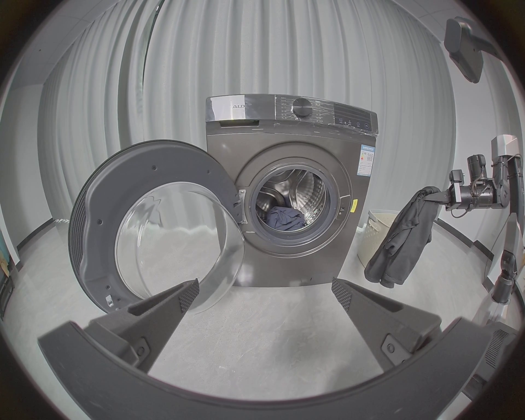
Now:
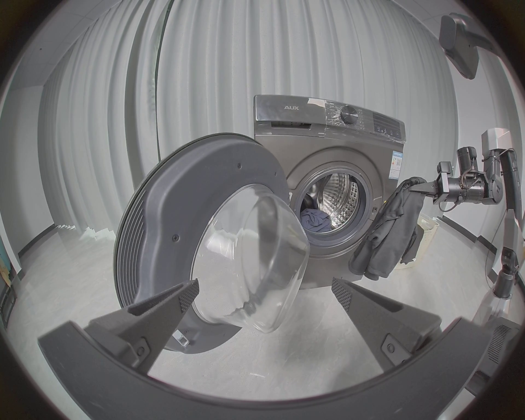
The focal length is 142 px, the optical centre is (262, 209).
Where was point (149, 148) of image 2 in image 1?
hidden
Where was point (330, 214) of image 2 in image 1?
[305, 213]
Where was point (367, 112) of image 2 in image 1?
[327, 103]
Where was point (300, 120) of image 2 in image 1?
[248, 117]
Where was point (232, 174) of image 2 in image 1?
[146, 175]
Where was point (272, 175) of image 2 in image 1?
[203, 173]
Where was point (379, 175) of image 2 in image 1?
[345, 171]
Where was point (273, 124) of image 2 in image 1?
[221, 123]
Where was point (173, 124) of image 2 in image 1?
[158, 125]
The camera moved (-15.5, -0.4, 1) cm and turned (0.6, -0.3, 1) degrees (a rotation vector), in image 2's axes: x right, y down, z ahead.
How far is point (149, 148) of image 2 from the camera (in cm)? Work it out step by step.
In image 1: hidden, so can't triangulate
Estimated depth ≈ 86.4 cm
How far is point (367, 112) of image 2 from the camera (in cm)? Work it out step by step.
In image 1: (327, 103)
Lens distortion: too large to triangulate
Estimated depth ≈ 35.3 cm
